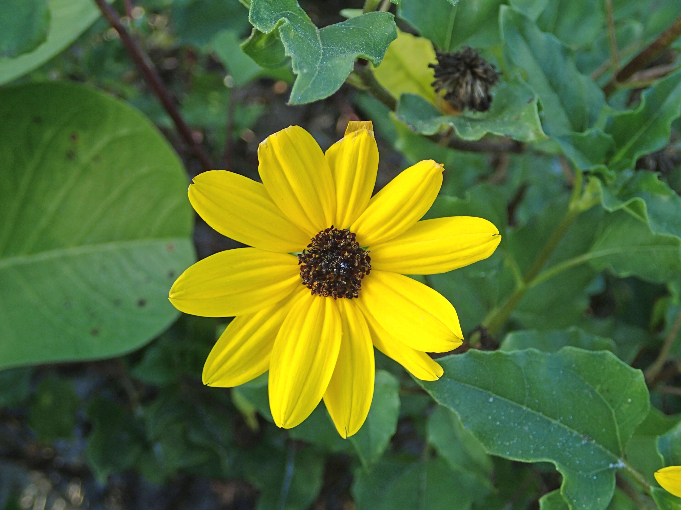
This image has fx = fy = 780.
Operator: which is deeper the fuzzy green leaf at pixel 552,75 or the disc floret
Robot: The fuzzy green leaf, it's more distant.
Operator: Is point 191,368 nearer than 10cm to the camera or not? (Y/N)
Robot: N
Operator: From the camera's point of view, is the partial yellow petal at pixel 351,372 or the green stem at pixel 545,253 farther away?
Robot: Looks like the green stem.
